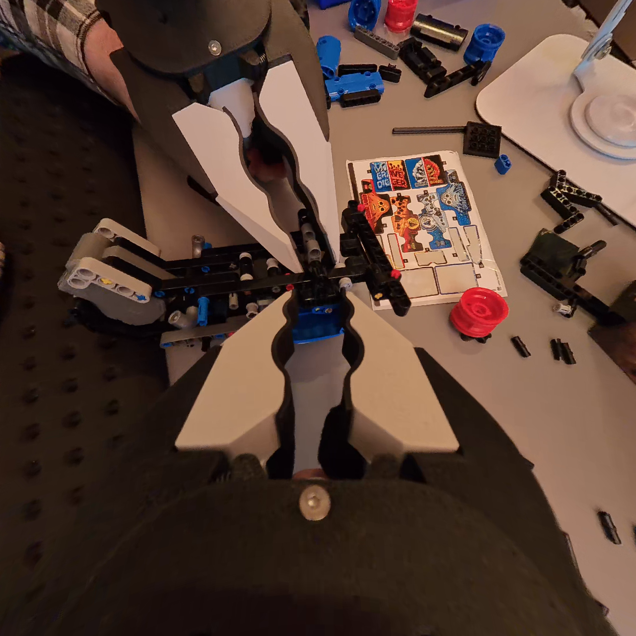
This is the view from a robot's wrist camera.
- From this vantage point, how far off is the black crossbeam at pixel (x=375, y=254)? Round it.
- approximately 6 in
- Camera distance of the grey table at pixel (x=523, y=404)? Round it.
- approximately 7 in
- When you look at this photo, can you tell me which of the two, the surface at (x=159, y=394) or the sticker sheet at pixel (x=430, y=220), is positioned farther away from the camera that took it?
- the sticker sheet at pixel (x=430, y=220)
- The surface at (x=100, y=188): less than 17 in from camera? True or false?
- true
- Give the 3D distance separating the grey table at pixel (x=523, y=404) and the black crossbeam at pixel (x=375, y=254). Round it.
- approximately 6 in
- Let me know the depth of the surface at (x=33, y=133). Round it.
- approximately 9 in
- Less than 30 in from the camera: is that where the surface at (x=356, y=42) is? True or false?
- true
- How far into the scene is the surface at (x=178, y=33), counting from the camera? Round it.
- approximately 5 in
